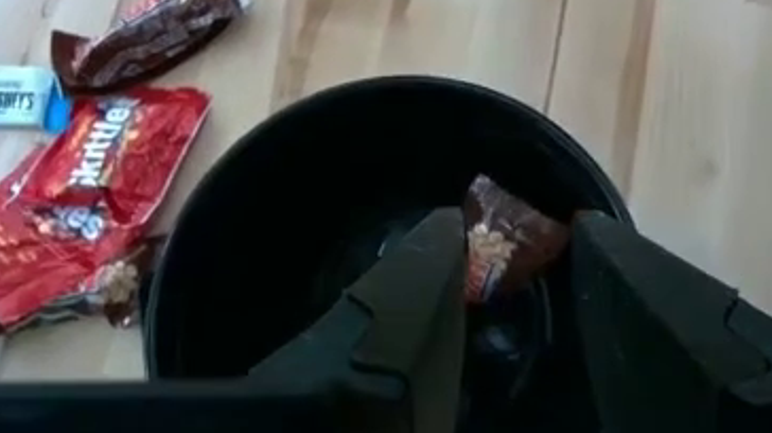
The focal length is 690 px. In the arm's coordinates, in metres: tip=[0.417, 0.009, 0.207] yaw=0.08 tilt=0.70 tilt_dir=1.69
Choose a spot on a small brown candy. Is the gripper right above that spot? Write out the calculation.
Small brown candy: pixel (505, 240)
Where the gripper would land: (500, 323)
Offset right in the image ≈ 0.001 m
Offset up in the image ≈ 0.025 m
Image right, in the arm's axes = (cos(yaw), sin(yaw)) = (cos(0.08), sin(0.08)) = (0.997, 0.080)
Image up, in the arm's axes = (-sin(yaw), cos(yaw)) = (-0.080, 0.997)
Move = offset right × image right + offset up × image up = 0.001 × (0.997, 0.080) + 0.025 × (-0.080, 0.997) = (-0.001, 0.025) m
Goal = tip + move = (0.417, 0.009) + (-0.001, 0.025) = (0.416, 0.034) m
Distance to move = √((-0.001)² + 0.025²) = 0.025 m
Lined up (within 0.02 m)? 0.025 ≥ 0.02, so no
